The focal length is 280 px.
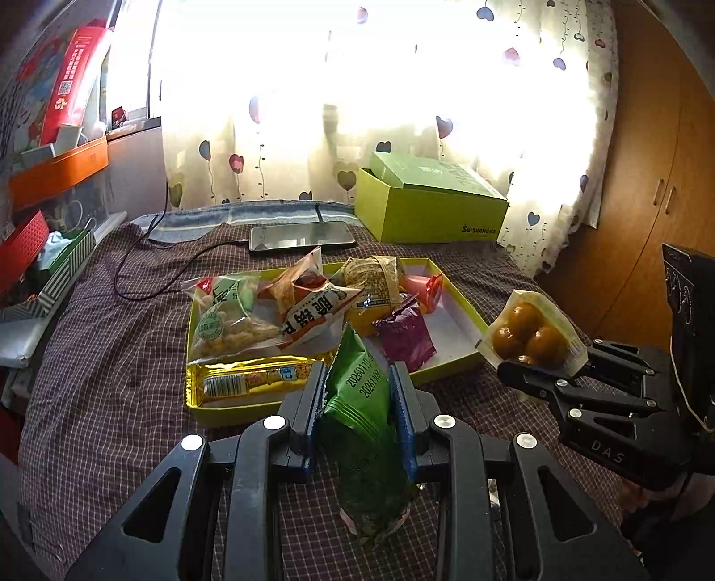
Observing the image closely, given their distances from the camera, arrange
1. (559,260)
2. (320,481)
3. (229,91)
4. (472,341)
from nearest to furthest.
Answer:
(320,481)
(472,341)
(229,91)
(559,260)

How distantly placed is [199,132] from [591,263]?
1.218 m

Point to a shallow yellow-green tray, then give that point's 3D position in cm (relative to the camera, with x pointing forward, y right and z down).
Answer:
[465,309], at (29.0, 12.2, 1.0)

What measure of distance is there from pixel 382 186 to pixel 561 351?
1.130 feet

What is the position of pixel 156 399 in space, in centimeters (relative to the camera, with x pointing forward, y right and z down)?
(17.8, -17.1, 8.5)

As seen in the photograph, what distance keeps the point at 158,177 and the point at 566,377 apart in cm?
78.7

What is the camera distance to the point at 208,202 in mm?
504

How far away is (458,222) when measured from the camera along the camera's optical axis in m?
0.450

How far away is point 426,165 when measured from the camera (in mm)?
463

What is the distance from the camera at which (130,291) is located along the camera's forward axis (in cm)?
26.2

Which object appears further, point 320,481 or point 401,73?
point 401,73

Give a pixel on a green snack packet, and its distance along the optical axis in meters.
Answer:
[364,416], 0.083 meters

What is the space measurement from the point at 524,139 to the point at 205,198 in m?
0.853

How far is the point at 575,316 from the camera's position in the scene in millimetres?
813

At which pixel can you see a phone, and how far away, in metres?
[302,236], 0.404 metres

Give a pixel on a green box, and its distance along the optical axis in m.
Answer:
[429,206], 0.414 m

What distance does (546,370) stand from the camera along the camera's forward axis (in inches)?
5.36

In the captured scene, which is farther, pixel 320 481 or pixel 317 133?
pixel 317 133

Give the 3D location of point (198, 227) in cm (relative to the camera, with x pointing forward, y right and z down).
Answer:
(41.8, -27.8, -12.9)

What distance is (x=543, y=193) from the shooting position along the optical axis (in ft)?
2.230

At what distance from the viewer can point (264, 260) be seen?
361mm
